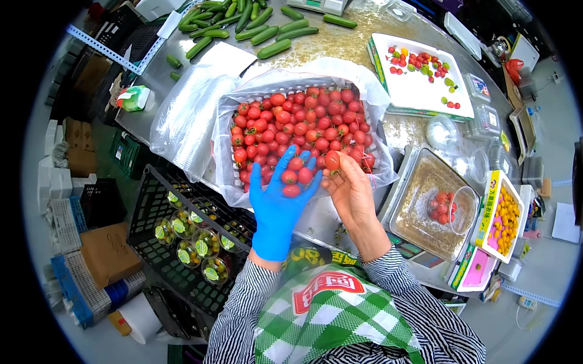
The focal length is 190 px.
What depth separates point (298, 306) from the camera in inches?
9.30

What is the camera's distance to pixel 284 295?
0.871 ft

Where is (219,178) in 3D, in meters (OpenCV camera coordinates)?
(-0.180, -0.012, 0.368)

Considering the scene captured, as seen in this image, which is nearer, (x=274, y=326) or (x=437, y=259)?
(x=274, y=326)

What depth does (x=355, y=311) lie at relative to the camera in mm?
163

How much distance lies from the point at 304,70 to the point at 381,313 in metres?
0.45

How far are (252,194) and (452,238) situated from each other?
0.58 meters

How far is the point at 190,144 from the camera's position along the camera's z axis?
0.41m

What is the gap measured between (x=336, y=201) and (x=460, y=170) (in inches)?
22.46

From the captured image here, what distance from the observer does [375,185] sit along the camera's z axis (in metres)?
0.37

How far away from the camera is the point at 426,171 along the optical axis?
0.42 m

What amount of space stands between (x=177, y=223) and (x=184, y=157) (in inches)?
11.92

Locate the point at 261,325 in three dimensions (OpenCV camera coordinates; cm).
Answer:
(-6.0, 19.6, 19.9)

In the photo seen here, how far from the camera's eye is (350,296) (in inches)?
8.40

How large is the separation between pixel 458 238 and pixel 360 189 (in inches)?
18.44

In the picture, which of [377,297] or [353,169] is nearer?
[377,297]

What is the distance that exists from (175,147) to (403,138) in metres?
0.67

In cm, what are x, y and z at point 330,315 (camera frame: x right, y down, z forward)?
(2.8, 13.9, 15.9)

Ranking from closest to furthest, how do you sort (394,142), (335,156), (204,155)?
(335,156) → (204,155) → (394,142)

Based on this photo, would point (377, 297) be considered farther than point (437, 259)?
No

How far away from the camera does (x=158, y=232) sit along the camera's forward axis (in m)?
0.56

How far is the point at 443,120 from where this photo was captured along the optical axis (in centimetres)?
46.4

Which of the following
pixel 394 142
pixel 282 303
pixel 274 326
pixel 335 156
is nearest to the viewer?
pixel 274 326
